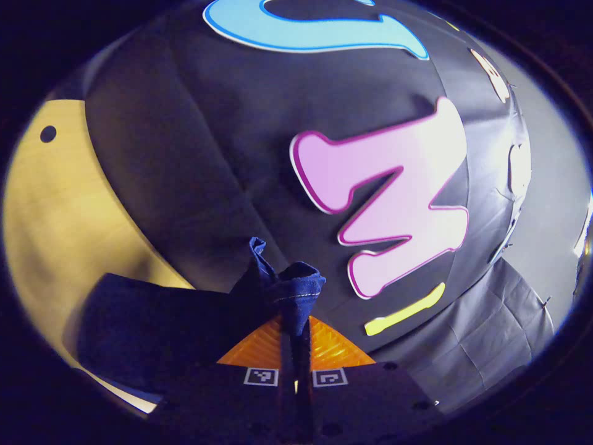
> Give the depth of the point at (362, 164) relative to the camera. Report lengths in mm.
220 mm
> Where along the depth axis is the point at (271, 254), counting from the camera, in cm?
26.6 cm
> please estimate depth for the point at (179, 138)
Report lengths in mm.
178 mm
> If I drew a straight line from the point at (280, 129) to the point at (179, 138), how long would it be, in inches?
4.6 in
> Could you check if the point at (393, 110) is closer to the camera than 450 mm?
yes
